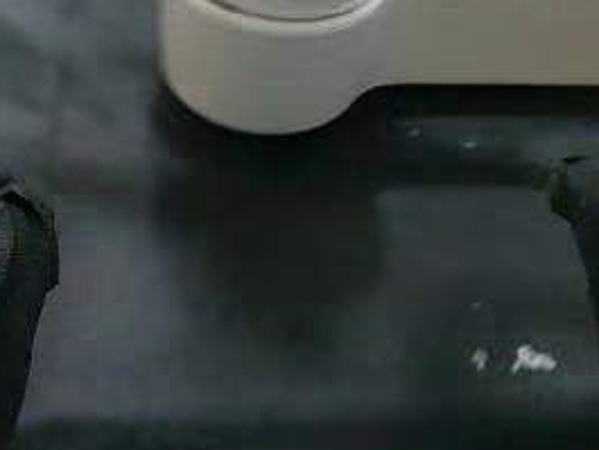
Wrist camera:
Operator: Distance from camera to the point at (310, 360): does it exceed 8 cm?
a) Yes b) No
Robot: a)
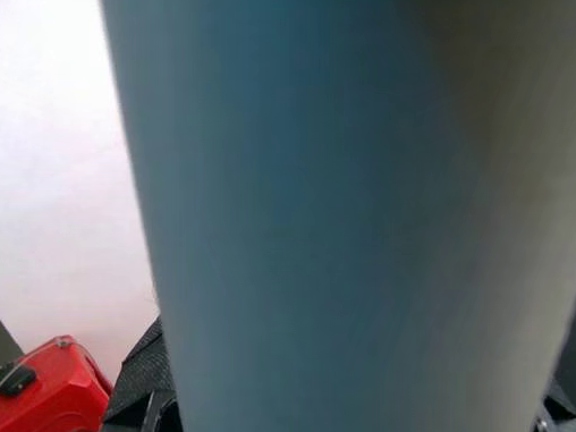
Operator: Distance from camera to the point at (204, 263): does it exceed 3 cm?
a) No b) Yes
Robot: b)
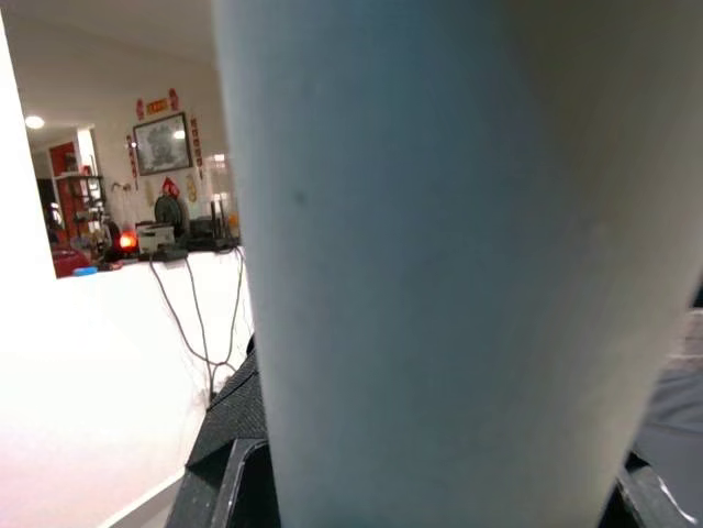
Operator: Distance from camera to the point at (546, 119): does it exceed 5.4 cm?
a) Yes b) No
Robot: b)
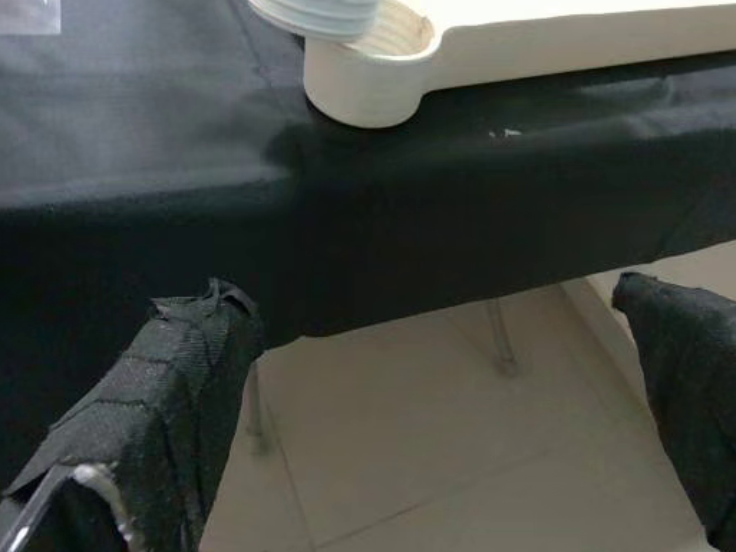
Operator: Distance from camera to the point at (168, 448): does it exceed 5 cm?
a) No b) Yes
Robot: b)
